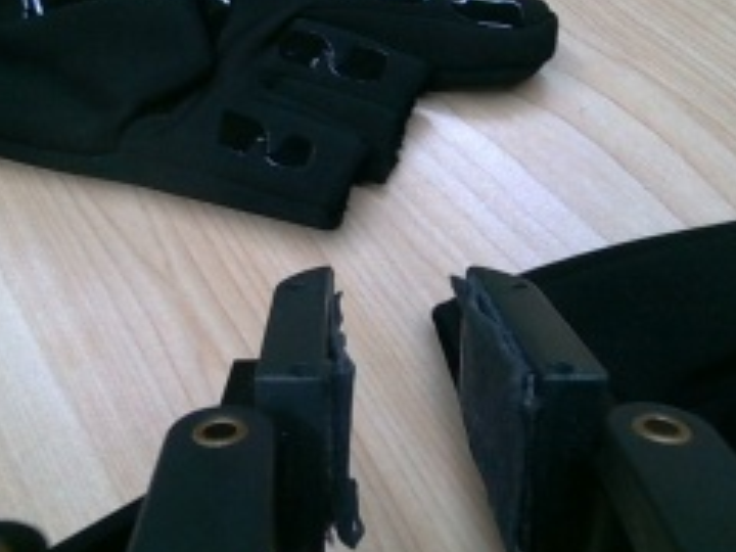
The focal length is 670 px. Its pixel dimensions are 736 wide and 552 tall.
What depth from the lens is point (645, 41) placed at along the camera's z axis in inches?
7.67

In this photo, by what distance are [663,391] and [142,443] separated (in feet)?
0.394

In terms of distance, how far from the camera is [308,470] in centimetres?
7.7

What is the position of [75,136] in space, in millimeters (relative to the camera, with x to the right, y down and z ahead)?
(-82, -39, 182)

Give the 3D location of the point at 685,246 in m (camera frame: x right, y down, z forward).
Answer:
(0.076, -0.007, 0.163)

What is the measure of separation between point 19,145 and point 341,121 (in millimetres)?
93

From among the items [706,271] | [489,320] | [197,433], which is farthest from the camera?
[706,271]

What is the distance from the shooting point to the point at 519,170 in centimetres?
18.2

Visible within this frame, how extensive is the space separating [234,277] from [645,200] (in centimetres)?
11.0

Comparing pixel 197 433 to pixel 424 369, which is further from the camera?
pixel 424 369

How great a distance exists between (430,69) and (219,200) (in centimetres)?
6.9

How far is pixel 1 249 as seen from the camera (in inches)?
7.25

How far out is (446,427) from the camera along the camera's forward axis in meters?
0.158

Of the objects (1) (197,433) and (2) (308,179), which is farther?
(2) (308,179)

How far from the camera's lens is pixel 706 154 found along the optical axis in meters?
0.180

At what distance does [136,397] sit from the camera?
165 millimetres

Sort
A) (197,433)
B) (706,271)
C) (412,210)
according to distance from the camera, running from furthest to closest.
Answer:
1. (412,210)
2. (706,271)
3. (197,433)

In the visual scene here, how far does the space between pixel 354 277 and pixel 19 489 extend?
3.84 inches

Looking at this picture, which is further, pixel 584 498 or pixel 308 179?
pixel 308 179

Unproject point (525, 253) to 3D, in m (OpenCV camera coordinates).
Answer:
(0.040, -0.006, 0.173)

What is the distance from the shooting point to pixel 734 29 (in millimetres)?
194

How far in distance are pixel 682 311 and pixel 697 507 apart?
0.342ft

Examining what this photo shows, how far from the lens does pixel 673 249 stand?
0.537ft
